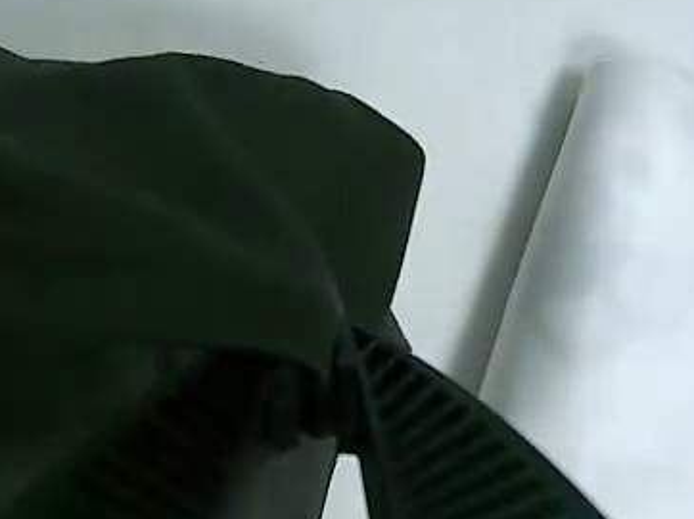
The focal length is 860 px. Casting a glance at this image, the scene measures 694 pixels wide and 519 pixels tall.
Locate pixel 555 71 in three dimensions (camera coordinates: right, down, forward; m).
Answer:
(0.055, -0.050, 0.226)

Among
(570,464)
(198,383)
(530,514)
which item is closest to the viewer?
(530,514)

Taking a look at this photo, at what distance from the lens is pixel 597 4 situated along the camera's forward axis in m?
0.23

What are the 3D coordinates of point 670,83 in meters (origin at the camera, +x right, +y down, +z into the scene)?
(0.084, -0.046, 0.222)

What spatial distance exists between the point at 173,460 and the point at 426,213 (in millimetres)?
135

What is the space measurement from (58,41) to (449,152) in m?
0.10

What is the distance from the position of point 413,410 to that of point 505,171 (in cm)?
12.9

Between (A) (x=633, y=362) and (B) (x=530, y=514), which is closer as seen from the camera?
(B) (x=530, y=514)

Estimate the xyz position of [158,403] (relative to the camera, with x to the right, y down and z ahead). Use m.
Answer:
(-0.023, 0.018, 0.109)

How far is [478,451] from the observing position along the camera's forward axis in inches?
3.94

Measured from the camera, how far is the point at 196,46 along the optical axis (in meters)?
0.21

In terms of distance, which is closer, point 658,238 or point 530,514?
point 530,514

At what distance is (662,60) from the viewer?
22.9 centimetres

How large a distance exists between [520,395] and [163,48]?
0.400ft

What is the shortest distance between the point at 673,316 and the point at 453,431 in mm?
130

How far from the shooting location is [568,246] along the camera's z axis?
0.21 meters

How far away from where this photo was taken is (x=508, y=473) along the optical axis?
3.79 inches

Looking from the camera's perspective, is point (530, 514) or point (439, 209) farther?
point (439, 209)

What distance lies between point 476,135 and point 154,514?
155 millimetres

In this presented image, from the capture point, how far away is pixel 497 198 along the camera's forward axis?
0.23 meters

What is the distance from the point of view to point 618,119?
21.7 cm

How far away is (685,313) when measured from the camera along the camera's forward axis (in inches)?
8.45

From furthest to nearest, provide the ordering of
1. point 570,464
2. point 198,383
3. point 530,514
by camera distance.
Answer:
point 570,464 > point 198,383 > point 530,514
